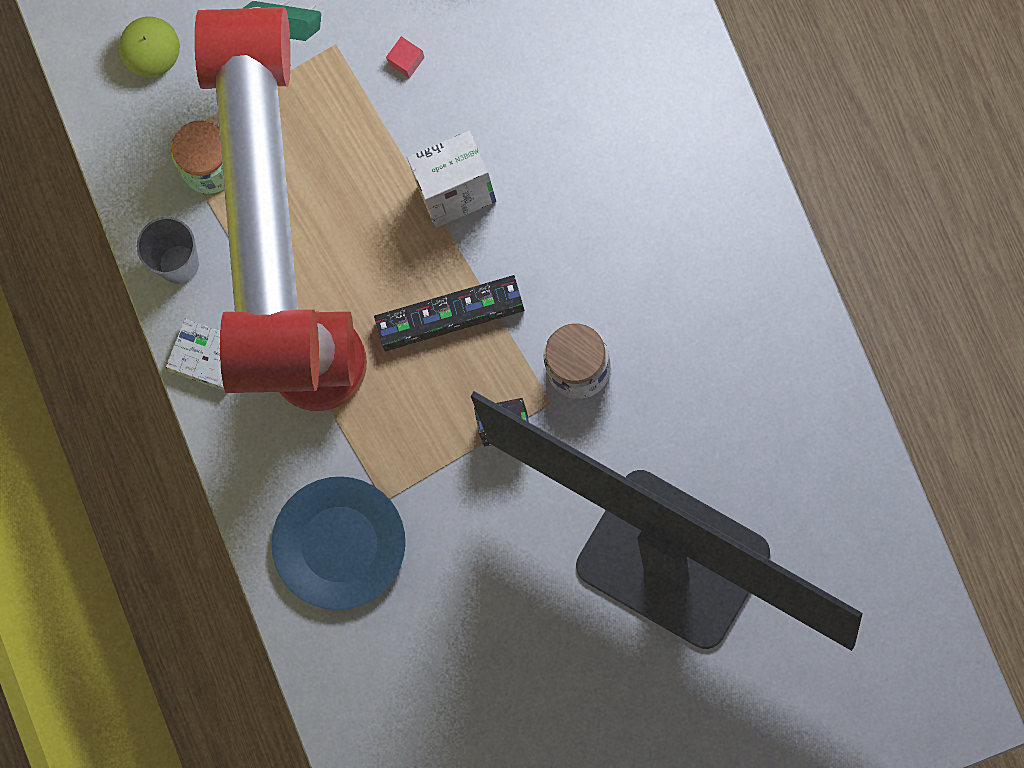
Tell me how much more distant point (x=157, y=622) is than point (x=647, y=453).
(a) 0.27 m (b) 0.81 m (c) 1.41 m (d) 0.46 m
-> (b) 0.81 m
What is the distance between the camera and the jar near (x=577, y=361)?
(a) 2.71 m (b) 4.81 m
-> (b) 4.81 m
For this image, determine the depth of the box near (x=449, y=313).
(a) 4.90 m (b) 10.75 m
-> (a) 4.90 m
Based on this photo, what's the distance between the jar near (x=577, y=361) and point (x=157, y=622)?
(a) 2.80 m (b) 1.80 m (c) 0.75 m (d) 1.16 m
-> (d) 1.16 m
